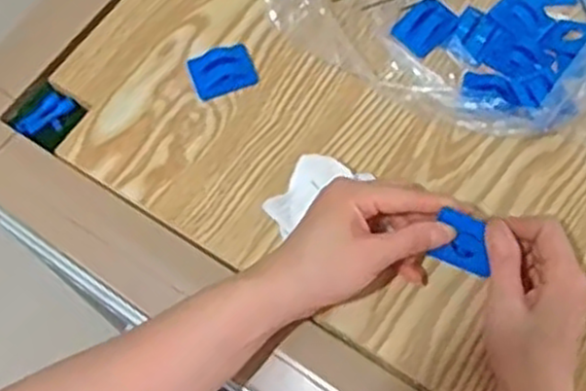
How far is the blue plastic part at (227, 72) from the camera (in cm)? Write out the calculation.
Endpoints: (190, 81), (252, 60)
True span ~ 4.8 cm
Span in pixels = sqrt((252 - 190)**2 + (81 - 60)**2) = 65 px
Focal length ~ 770 px
Distance from the camera = focal length * true span / span in pixels = 770 * 4.8 / 65 = 56.9 cm
